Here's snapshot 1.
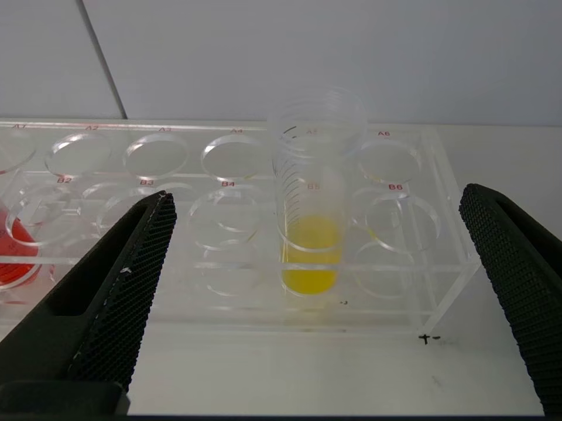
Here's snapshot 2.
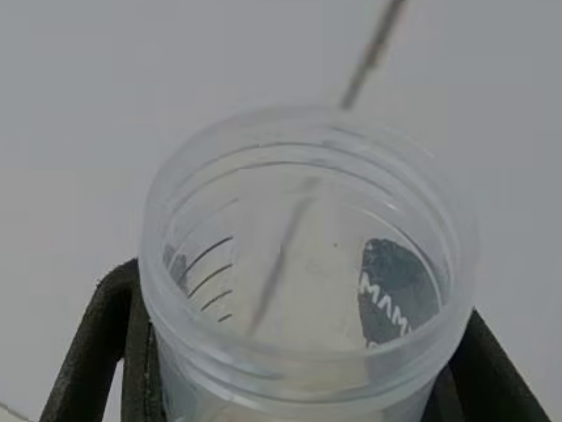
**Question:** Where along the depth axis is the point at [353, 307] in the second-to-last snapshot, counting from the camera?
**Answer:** 20.2 centimetres.

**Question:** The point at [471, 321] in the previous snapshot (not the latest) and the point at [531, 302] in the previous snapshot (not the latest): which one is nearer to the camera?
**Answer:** The point at [531, 302] in the previous snapshot (not the latest).

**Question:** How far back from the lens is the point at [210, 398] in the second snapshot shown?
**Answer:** 9.2 centimetres.

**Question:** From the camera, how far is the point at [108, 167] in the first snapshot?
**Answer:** 25.6 centimetres.

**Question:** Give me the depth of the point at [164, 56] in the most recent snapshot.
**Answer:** 33.2 centimetres.

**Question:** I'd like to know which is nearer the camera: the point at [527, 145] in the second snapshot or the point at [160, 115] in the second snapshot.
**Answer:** The point at [527, 145] in the second snapshot.

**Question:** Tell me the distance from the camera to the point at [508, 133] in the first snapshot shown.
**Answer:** 30.2 centimetres.

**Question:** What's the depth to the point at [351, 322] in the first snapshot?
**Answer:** 20.1 centimetres.

